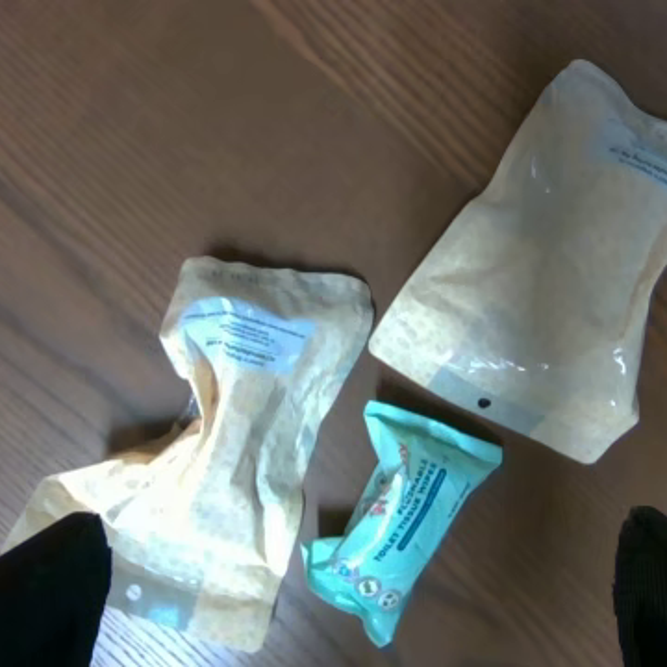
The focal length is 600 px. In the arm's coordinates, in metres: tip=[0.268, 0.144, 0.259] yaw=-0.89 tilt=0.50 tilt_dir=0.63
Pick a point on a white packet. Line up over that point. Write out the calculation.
White packet: pixel (612, 201)
Spot straight below the gripper: (310, 412)
Gap right in the image: about 0.162 m
Gap up in the image: about 0.119 m
Image right, in the arm's axes = (cos(yaw), sin(yaw)) = (cos(-0.89), sin(-0.89)) = (0.629, -0.777)
Image up, in the arm's axes = (-sin(yaw), cos(yaw)) = (0.777, 0.629)
Move = gap right * image right + gap up * image up = 0.162 * (0.629, -0.777) + 0.119 * (0.777, 0.629) = (0.194, -0.051) m
Goal = tip + move = (0.268, 0.144) + (0.194, -0.051) = (0.462, 0.093) m
Distance to move = sqrt(0.194^2 + (-0.051)^2) = 0.201 m
Lined up before the move (within 0.02 m)? 0.201 >= 0.02, so no
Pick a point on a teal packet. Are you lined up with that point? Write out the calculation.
Teal packet: pixel (365, 566)
Spot straight below the gripper: (310, 412)
Gap right in the image: about 0.030 m
Gap up in the image: about -0.080 m
Image right, in the arm's axes = (cos(yaw), sin(yaw)) = (cos(-0.89), sin(-0.89)) = (0.629, -0.777)
Image up, in the arm's axes = (-sin(yaw), cos(yaw)) = (0.777, 0.629)
Move = gap right * image right + gap up * image up = 0.030 * (0.629, -0.777) + (-0.080) * (0.777, 0.629) = (-0.043, -0.074) m
Goal = tip + move = (0.268, 0.144) + (-0.043, -0.074) = (0.225, 0.070) m
Distance to move = sqrt((-0.043)^2 + (-0.074)^2) = 0.086 m
Lined up (within 0.02 m)? 0.086 >= 0.02, so no
